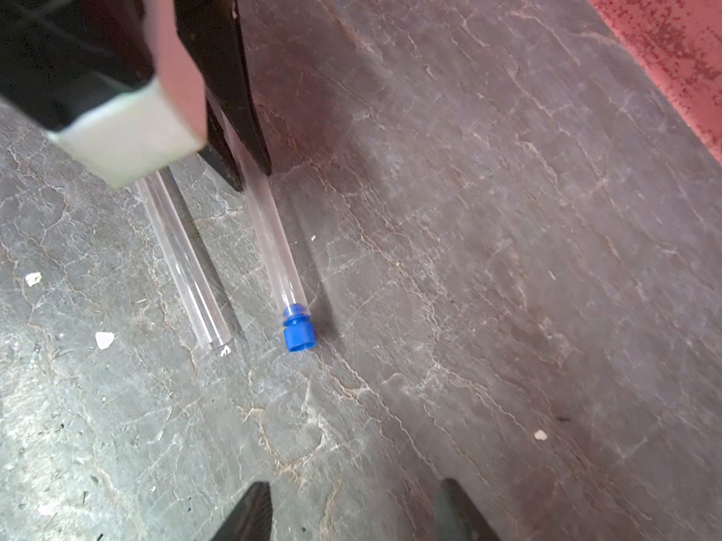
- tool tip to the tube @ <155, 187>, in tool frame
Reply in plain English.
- 11.5 centimetres to the left, 5.6 centimetres up and 14.8 centimetres forward to reach the tube @ <155, 187>.
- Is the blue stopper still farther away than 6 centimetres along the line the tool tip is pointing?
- Yes.
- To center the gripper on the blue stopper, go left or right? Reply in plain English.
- The answer is left.
